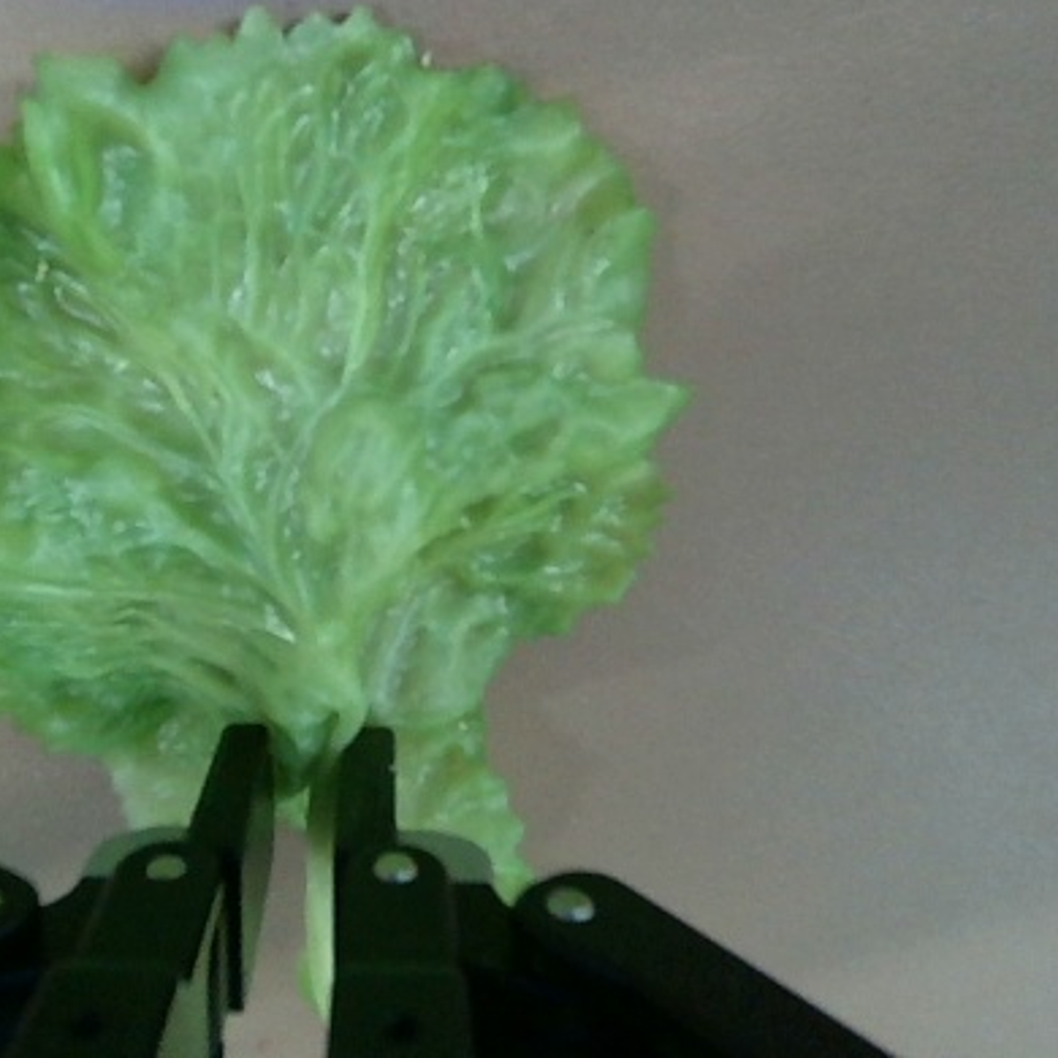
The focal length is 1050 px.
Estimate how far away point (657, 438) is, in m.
0.161
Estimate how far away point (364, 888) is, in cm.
11.4
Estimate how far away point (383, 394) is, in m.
0.138
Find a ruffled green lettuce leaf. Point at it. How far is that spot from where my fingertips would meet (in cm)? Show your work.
Where the fingertips would meet: pixel (311, 793), depth ≈ 16.4 cm
Ruffled green lettuce leaf: pixel (226, 438), depth ≈ 13.7 cm
Ahead = object depth - fingertip depth = 13.7 - 16.4 = -2.7 cm
Right of the fingertips ≈ -0.9 cm
Down from the fingertips ≈ -5.6 cm
Straight-line distance = sqrt(ahead^2 + right^2 + down^2) = sqrt((-2.7)^2 + (-0.9)^2 + (-5.6)^2) = 6.3 cm
